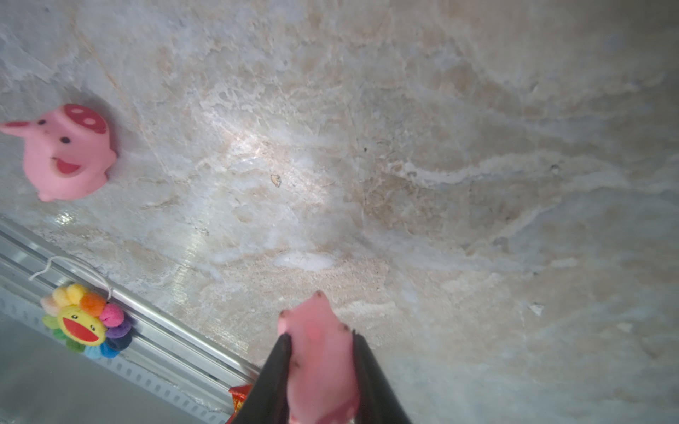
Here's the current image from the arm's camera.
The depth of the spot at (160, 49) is 0.104 m.
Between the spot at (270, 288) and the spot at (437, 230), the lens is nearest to the spot at (437, 230).
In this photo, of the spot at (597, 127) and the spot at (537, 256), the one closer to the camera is the spot at (597, 127).
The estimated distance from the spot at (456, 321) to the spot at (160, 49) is 0.202 m.
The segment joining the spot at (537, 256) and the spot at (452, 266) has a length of 0.038 m.
